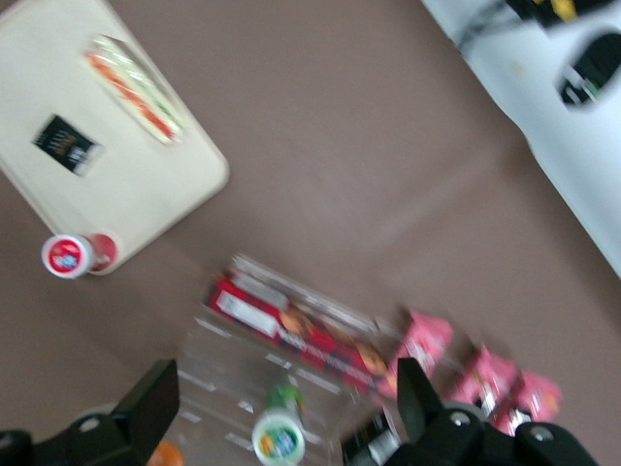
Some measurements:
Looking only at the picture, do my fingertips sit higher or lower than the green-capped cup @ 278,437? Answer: In the picture, the fingertips appear higher than the green-capped cup @ 278,437.
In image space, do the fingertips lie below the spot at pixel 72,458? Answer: No.
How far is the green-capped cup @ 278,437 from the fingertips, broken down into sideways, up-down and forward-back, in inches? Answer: Travel 1.2 inches to the left, 7.7 inches down and 8.6 inches forward.
